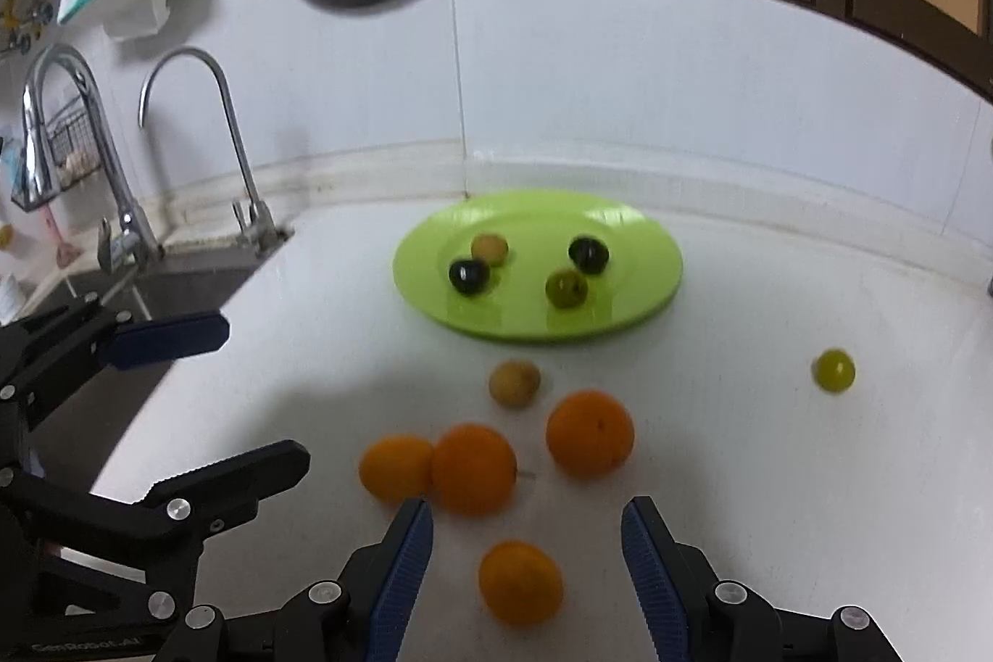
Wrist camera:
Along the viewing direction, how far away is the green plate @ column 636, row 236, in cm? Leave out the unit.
34.8

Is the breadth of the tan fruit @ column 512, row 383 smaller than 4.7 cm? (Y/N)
Y

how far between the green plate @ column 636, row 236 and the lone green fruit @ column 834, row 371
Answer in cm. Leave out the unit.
19.3

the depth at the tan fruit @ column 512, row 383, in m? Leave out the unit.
0.229

